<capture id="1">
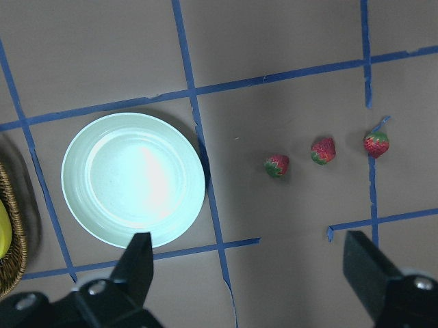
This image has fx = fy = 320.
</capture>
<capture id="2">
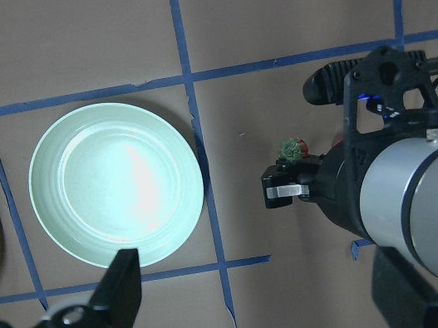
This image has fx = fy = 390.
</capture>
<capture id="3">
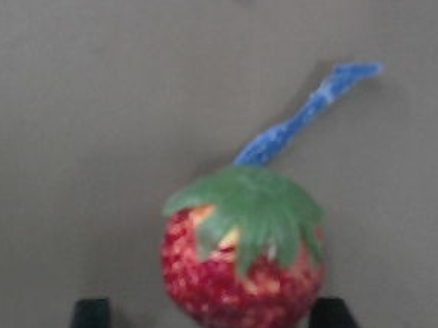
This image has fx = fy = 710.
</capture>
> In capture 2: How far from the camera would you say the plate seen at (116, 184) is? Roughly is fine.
46cm
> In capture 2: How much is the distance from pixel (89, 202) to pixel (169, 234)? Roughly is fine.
10cm
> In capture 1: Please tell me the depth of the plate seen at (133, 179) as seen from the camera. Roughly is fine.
46cm
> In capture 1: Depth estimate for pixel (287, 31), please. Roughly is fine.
41cm
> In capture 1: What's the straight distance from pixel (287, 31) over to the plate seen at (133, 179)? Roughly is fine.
29cm
